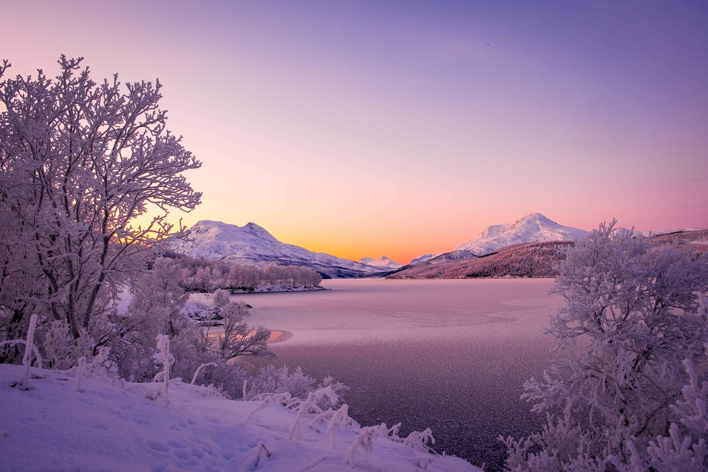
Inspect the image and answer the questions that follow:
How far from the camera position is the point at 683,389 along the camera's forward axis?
226 cm

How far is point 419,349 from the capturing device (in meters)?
15.0

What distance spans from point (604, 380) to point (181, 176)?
858 cm

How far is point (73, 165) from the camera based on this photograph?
6047 millimetres

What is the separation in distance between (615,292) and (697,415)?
380 centimetres

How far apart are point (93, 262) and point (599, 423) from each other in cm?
1192

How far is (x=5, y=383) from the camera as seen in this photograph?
77.8 inches

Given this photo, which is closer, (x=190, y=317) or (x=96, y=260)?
(x=96, y=260)

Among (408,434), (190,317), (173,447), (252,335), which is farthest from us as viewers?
(190,317)

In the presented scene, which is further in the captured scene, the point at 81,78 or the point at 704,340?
the point at 81,78

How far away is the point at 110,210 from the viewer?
20.8 ft

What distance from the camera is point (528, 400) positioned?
5.80m

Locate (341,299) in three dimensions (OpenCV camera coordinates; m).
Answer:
(-1.96, 9.71, 48.44)

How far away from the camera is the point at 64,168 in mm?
6227

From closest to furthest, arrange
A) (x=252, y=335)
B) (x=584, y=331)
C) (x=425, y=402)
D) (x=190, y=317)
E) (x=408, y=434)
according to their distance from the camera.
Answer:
(x=584, y=331) < (x=408, y=434) < (x=425, y=402) < (x=252, y=335) < (x=190, y=317)

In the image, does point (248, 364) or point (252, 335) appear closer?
point (248, 364)

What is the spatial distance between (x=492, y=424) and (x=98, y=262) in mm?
9257

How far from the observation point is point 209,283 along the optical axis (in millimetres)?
73625

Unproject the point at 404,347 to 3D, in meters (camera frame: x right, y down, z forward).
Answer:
(2.48, 5.45, 15.45)

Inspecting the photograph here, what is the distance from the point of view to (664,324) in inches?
205

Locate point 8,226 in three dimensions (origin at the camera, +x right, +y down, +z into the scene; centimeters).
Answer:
(-613, -17, 561)

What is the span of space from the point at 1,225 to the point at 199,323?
2202 cm

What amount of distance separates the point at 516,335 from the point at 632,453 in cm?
1624
